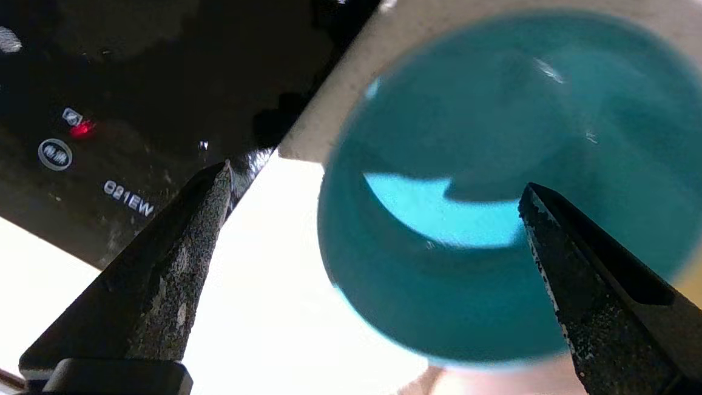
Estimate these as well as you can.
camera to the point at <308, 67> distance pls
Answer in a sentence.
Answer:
The depth is 5.8 inches.
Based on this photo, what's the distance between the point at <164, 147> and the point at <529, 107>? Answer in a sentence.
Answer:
I get 5.6 inches.
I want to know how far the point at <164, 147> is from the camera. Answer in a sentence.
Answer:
The depth is 6.2 inches.
